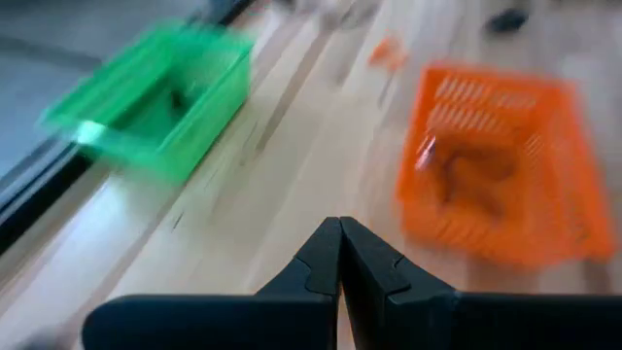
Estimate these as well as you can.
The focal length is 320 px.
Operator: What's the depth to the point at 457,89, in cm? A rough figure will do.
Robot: About 27 centimetres
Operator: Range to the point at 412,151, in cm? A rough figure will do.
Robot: About 21 centimetres
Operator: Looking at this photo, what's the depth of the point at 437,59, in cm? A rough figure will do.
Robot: About 36 centimetres
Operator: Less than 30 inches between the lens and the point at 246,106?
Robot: Yep
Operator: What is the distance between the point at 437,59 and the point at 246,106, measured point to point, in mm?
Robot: About 225 millimetres
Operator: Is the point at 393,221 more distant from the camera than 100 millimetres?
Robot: Yep
